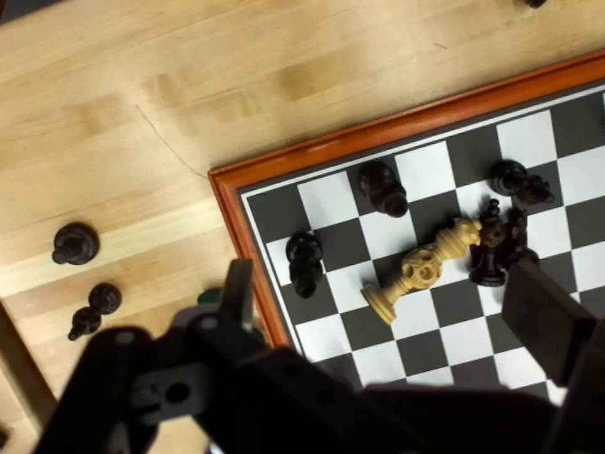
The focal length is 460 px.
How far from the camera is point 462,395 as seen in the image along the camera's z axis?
0.095 m

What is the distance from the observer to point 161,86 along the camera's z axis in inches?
14.06

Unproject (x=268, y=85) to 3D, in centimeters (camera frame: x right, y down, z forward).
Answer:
(-2.6, -10.9, 35.6)

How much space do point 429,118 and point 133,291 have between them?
0.937ft

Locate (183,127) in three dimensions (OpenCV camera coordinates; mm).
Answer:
(-94, -79, 365)

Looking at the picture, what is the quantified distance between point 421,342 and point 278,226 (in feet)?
0.533

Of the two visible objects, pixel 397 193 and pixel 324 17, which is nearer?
pixel 397 193

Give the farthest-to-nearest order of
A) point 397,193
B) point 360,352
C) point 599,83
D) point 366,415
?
1. point 360,352
2. point 599,83
3. point 397,193
4. point 366,415

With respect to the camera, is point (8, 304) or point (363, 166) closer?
point (363, 166)

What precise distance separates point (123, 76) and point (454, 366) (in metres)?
0.367

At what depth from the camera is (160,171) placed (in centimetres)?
37.5

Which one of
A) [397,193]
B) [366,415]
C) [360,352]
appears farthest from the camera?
[360,352]

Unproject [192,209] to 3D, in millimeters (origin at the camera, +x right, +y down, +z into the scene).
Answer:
(-92, -14, 384)

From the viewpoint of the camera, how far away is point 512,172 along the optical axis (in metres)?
0.347

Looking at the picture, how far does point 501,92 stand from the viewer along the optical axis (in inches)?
13.66

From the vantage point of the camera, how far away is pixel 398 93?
1.177 feet

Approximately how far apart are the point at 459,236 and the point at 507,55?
142mm

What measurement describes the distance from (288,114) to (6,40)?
0.739ft

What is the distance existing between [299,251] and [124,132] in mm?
169

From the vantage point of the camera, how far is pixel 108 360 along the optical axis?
0.317 ft

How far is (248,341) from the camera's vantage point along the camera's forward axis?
0.348ft

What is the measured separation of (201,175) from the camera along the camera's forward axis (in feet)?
1.233
